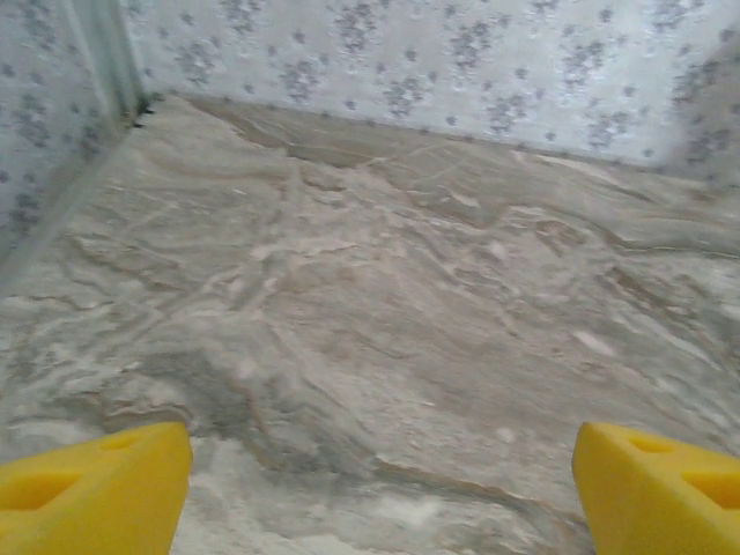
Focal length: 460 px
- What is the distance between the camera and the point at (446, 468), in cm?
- Looks like 27.8 centimeters.
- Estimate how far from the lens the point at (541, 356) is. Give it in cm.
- Estimated at 33.9 centimeters.
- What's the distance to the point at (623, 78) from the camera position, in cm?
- Somewhere near 46.0 centimeters.
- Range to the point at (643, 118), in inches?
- It's 19.3 inches away.
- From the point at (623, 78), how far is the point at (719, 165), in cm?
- 17.6 centimeters
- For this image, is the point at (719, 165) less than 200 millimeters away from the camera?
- Nope.
